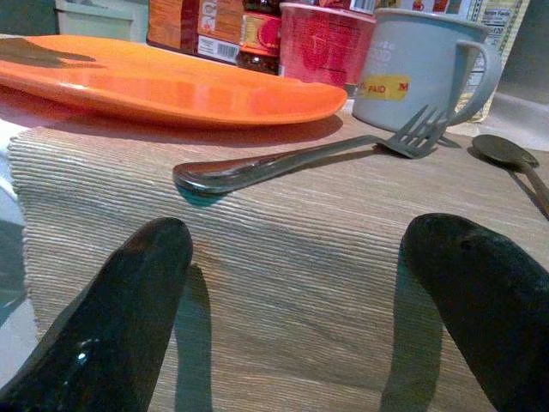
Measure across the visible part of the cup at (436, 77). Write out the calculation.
Actual span ≈ 9.4 cm
Opposite edges: (365, 60), (493, 91)
Apparent span = √((493 − 365)² + (91 − 60)²) = 132 px
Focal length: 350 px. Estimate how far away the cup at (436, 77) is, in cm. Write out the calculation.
Distance = focal length × actual span / apparent span = 350 × 9.4 / 132 = 24.9 cm
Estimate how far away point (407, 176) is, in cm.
16.1
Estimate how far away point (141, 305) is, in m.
0.067
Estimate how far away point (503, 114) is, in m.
0.445
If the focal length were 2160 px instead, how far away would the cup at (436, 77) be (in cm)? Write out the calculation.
Distance = focal length × actual span / apparent span = 2160 × 9.4 / 132 = 153.8 cm
